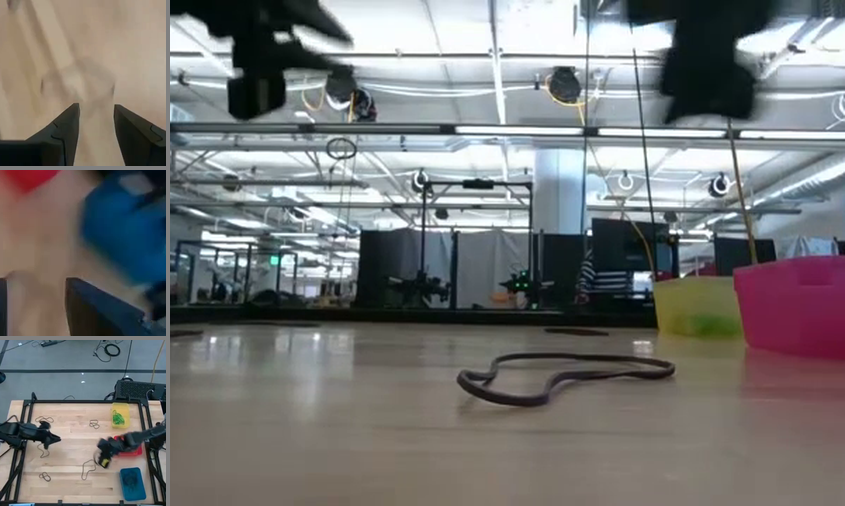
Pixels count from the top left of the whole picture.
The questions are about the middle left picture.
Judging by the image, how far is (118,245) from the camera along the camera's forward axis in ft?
1.834

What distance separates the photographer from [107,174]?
70.0 centimetres

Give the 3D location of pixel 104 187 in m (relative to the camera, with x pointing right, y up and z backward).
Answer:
(0.035, 0.116, -0.578)

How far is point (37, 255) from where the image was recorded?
445mm

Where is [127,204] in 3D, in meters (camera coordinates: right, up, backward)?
(0.079, 0.092, -0.638)

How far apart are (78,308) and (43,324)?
318 millimetres

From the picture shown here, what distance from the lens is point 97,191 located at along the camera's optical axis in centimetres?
58.7

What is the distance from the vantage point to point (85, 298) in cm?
9.0

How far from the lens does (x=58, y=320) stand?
1.389 feet

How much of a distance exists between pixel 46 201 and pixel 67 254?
96 millimetres

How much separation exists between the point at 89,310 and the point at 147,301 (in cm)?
55.3

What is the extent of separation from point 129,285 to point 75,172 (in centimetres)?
23.6

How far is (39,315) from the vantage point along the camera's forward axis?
400 millimetres

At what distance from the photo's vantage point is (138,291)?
614 mm

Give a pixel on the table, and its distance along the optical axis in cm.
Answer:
(35, 310), 39.9 cm

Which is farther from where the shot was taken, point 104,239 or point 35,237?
point 104,239
